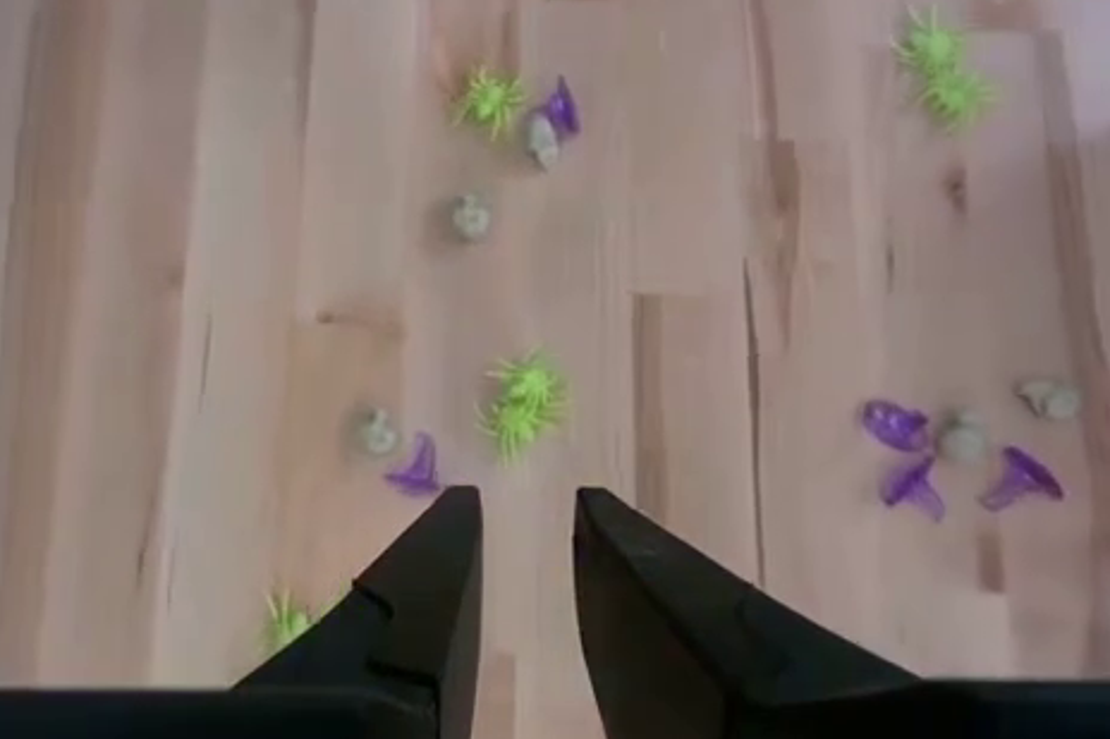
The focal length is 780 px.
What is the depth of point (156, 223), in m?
0.314
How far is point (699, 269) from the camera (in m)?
0.300
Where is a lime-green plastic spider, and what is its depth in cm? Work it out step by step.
Location: (934, 46)
Endpoints: (908, 32), (962, 58)
Size in the image = sqrt((962 - 908)^2 + (58 - 32)^2) = 60 px
Real size ≈ 2.4 cm
Distance = focal length * real size / size in the image = 780 * 2.4 / 60 = 31.2 cm
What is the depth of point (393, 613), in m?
0.069
